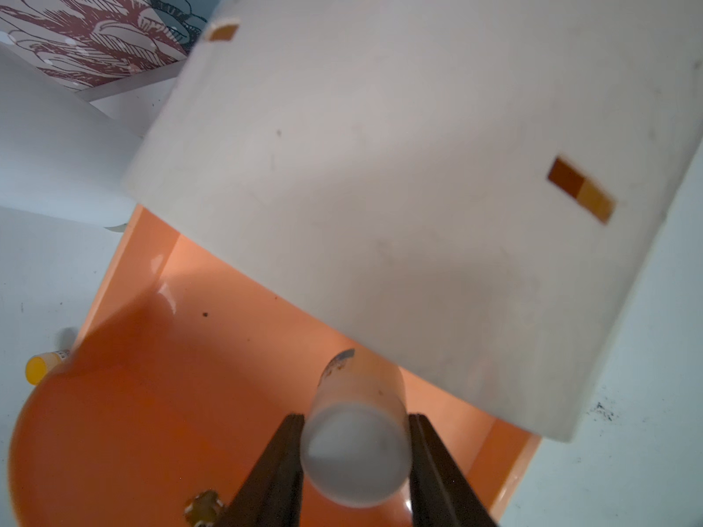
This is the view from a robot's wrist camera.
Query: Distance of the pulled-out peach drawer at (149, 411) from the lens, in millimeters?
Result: Approximately 150 millimeters.
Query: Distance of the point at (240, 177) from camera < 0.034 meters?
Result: No.
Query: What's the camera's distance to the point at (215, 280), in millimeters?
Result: Approximately 159 millimeters.
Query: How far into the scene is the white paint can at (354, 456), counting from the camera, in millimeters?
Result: Approximately 80 millimeters.
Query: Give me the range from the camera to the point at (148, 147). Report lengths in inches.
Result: Approximately 3.9 inches.
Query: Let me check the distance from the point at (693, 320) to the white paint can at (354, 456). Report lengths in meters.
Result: Approximately 0.364 meters.
